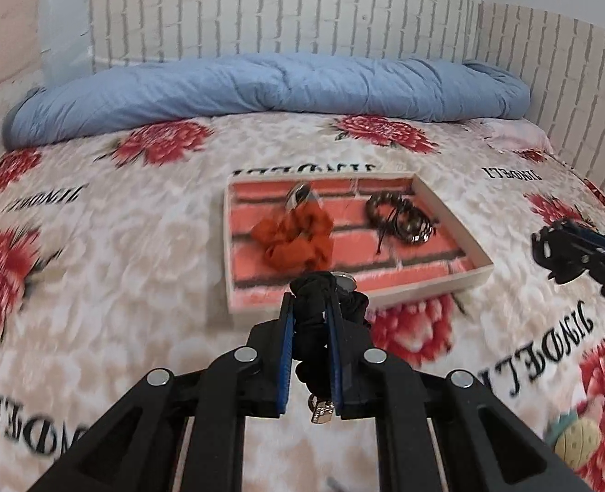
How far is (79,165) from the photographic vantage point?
0.499 m

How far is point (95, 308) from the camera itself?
255mm

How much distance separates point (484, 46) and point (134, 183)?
5.230 feet

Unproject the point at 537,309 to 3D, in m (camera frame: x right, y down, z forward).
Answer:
(0.325, 0.095, 0.287)

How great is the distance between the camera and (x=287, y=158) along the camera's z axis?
1.739 feet

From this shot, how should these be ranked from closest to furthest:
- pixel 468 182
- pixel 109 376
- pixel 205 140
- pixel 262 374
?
pixel 262 374 → pixel 109 376 → pixel 468 182 → pixel 205 140

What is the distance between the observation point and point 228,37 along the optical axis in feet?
2.884

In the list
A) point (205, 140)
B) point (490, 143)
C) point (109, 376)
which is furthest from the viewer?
point (490, 143)

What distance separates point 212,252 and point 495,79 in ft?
3.854

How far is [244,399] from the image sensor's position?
0.064 meters

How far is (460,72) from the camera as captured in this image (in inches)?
30.45

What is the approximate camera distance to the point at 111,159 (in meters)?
0.516

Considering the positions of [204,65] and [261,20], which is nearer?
[204,65]

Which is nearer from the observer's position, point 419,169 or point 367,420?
point 367,420

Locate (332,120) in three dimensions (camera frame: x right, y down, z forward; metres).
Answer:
(0.082, -0.351, 0.737)

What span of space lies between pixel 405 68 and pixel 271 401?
105.4 centimetres

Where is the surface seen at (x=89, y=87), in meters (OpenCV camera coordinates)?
(-0.668, -0.476, 0.587)

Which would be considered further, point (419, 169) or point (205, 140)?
point (205, 140)

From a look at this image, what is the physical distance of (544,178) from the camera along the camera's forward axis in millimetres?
631

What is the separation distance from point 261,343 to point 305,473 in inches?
6.85

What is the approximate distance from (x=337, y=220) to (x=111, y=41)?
1202 millimetres

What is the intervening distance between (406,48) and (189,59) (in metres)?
0.955

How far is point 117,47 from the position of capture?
2.487 feet
